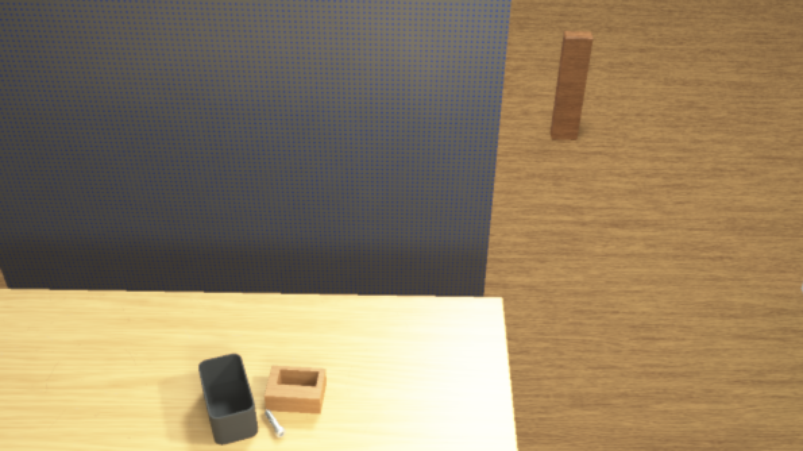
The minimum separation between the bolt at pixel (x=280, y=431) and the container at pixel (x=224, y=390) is 0.011 meters.
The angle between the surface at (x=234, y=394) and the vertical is 90°.
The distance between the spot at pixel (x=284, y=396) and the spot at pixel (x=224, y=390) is 0.090 meters.
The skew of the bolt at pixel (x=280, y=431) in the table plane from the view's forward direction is 32°.
